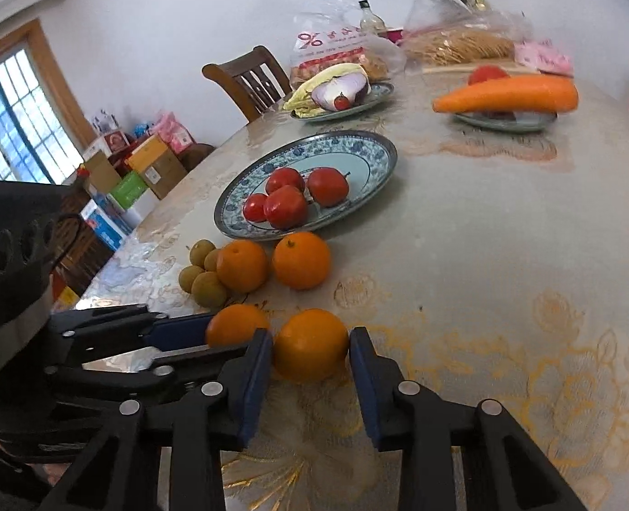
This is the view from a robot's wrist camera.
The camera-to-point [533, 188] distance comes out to 6 inches.
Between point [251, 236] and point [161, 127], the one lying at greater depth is point [161, 127].
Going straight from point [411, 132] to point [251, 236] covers 8 inches.
